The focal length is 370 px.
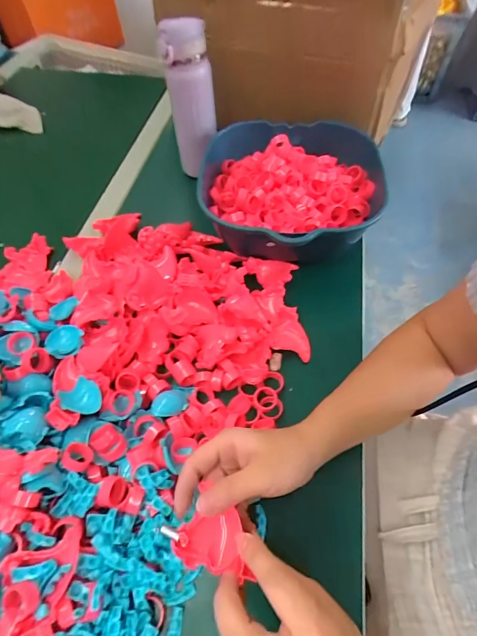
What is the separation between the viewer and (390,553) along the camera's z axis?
0.38 metres

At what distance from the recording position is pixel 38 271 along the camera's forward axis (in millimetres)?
531

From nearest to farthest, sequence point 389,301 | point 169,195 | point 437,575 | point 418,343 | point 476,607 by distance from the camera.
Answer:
point 476,607, point 437,575, point 418,343, point 169,195, point 389,301

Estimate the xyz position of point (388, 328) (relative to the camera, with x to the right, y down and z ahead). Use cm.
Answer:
(56.3, 3.8, 138.8)

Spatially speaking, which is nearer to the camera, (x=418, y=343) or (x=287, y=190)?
(x=418, y=343)

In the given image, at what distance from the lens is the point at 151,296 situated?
461mm

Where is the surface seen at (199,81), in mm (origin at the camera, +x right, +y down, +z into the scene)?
(-57, -346, 541)

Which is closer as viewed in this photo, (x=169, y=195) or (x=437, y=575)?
(x=437, y=575)

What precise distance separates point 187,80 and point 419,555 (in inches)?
25.15

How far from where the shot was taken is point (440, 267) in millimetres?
1448

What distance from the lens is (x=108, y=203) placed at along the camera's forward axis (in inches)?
44.27

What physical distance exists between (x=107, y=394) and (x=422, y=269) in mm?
1394

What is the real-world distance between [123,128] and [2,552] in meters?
1.06

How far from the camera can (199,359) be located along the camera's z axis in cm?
44.9

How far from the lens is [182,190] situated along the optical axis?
27.42 inches

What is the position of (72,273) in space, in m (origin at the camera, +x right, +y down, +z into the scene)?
(-0.248, -0.066, 0.551)

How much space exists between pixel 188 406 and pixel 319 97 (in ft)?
2.43

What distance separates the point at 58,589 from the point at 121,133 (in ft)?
3.62

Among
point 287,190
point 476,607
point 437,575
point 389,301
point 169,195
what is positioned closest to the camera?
point 476,607

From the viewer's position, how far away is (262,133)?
23.06 inches

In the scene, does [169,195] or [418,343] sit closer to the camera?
[418,343]

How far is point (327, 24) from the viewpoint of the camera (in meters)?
0.54

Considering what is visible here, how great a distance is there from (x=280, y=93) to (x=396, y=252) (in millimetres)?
896
